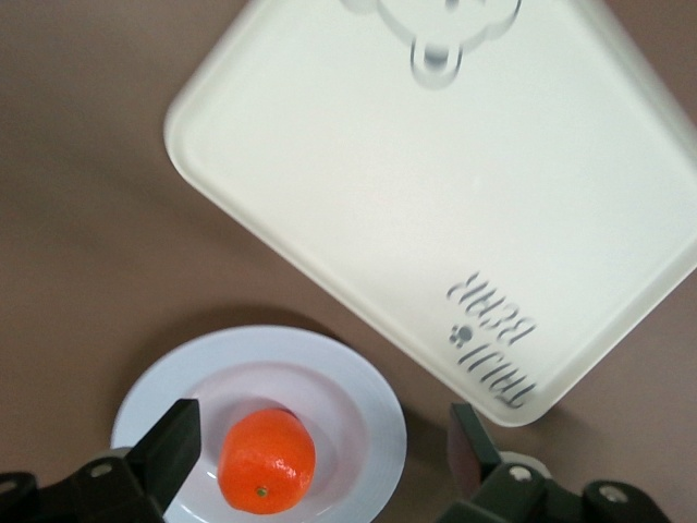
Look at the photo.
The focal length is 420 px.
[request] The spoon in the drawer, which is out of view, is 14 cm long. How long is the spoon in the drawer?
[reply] The spoon is 14 cm long.
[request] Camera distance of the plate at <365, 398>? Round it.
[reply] 32 cm
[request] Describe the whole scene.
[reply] A brown surface holds a white tray with rounded corners, printed with a cartoon animal face and some lettering. Below and to the left of it is a round white plate with a single orange fruit on it. Two black gripper fingers reach in from the bottom of the view.
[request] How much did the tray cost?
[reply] I can't tell the tray's price from the photo.
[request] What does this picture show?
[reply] It shows an orange fruit on a round white plate beside a large white tray with a cartoon bear design, with dark gripper fingers at the bottom edge.
